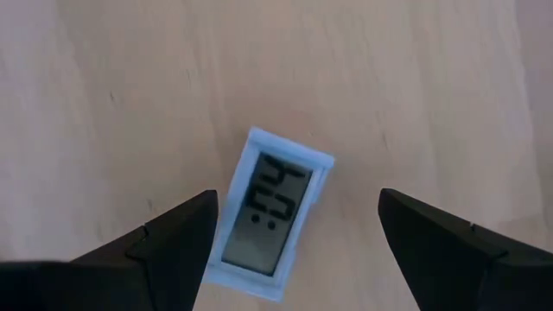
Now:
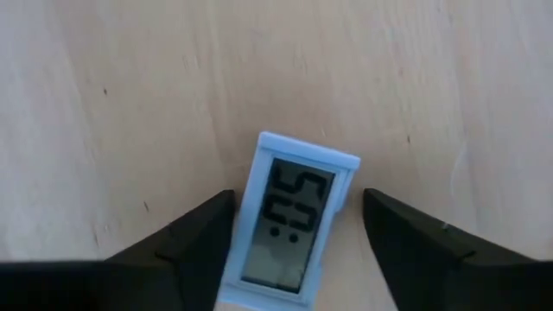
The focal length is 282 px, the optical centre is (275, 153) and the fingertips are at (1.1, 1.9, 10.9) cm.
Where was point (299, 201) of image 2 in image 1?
[279, 192]
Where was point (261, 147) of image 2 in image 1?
[250, 141]
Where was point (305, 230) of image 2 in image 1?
[283, 219]
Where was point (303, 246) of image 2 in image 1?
[280, 233]
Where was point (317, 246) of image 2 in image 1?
[293, 234]
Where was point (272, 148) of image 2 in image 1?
[260, 142]
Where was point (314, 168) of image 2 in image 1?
[294, 163]
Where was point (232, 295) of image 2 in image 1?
[213, 275]
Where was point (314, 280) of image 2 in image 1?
[288, 264]
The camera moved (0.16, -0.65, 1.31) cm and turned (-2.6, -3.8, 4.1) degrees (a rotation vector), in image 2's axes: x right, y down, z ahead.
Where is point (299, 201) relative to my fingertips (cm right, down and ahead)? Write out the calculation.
Match in image 1: (279, 192)
Lens distortion: small
Corrected for the turn = (279, 192) rotated by (2.6, 3.8, -4.1) degrees = (300, 178)
Shift in y = 178 - 201 = -23 px
Pixels from centre = 178 - 153 = 25 px
Depth = (focal length * move down - pixels from centre * move ahead) / shift = (282 * (-0.65) - 25 * 1.31) / (-23) = (-183.3 - 32.75) / (-23) = -216.05 / (-23) = 9.4 cm
Right of the camera = (x - centre x) * depth / focal length = (299 - 275) * 9.4 / 282 = 0.8 cm
Down from the camera = (y - centre y) * depth / focal length = (201 - 153) * 9.4 / 282 = 1.6 cm
From the fingertips = (right, down, depth) - fingertips = (0.8, 1.6, 9.4) - (1.1, 1.9, 10.9) = (-0.3, -0.3, -1.5) cm
Would closing now pinch that exact spot? yes
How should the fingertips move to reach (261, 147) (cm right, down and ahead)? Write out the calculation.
Match in image 1: (250, 141)
Lens distortion: small
Corrected for the turn = (250, 141) rotated by (2.6, 3.8, -4.1) degrees = (267, 129)
Shift in y = 129 - 147 = -18 px
Pixels from centre = 129 - 153 = -24 px
Depth = (focal length * move down - pixels from centre * move ahead) / shift = (282 * (-0.65) - (-24) * 1.31) / (-18) = (-183.3 - (-31.44)) / (-18) = -151.86 / (-18) = 8.4 cm
Right of the camera = (x - centre x) * depth / focal length = (261 - 275) * 8.4 / 282 = -0.4 cm
Down from the camera = (y - centre y) * depth / focal length = (147 - 153) * 8.4 / 282 = -0.2 cm
From the fingertips = (right, down, depth) - fingertips = (-0.4, -0.2, 8.4) - (1.1, 1.9, 10.9) = (-1.5, -2.1, -2.5) cm
Would closing now pinch that exact spot? no
